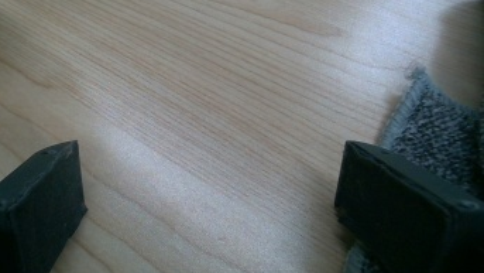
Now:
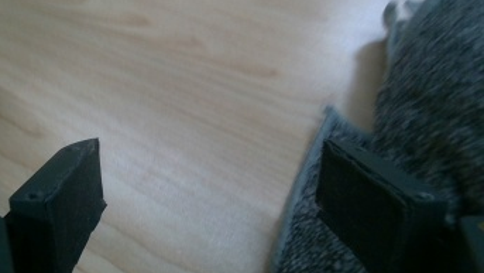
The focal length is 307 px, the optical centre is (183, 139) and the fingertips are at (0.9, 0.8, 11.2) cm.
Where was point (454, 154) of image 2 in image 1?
out of view
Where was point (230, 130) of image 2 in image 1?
[287, 94]
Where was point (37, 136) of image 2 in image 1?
[46, 87]
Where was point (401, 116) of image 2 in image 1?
out of view
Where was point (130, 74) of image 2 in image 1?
[163, 23]
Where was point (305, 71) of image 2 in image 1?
[378, 32]
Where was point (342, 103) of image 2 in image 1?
[431, 71]
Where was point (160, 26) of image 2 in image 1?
out of view
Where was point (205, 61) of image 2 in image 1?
[254, 14]
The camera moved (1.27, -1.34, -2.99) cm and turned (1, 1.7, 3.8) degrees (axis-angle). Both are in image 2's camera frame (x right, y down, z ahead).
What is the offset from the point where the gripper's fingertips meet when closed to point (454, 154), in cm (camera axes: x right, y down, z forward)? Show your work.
Same point in image 1: out of view, so can't triangulate
Estimated depth ~ 9.7 cm
Right of the camera = (x - centre x) * depth / focal length = (454 - 183) * 9.7 / 307 = 8.6 cm
Down from the camera = (y - centre y) * depth / focal length = (154 - 139) * 9.7 / 307 = 0.5 cm
Offset = (right, down, depth) - fingertips = (8.6, 0.5, 9.7) - (0.9, 0.8, 11.2) = (7.7, -0.3, -1.5) cm
Is that point where the fingertips would close? no
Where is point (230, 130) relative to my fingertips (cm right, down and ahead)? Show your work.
Same point in image 1: (287, 94)
Lens distortion: small
With the camera's turn undone = (287, 94) rotated by (-1, -1.7, -3.8) degrees = (274, 93)
Parallax in x = 274 - 230 = 44 px
Pixels from centre = 274 - 183 = 91 px
Depth = (focal length * move right - pixels from centre * move ahead) / parallax = (307 * 1.27 - 91 * (-2.99)) / 44 = (389.89 - (-272.09)) / 44 = 661.98 / 44 = 15.0 cm
Right of the camera = (x - centre x) * depth / focal length = (230 - 183) * 15.0 / 307 = 2.3 cm
Down from the camera = (y - centre y) * depth / focal length = (130 - 139) * 15.0 / 307 = -0.4 cm
Offset = (right, down, depth) - fingertips = (2.3, -0.4, 15.0) - (0.9, 0.8, 11.2) = (1.4, -1.2, 3.8) cm
Is that point where the fingertips would close? no
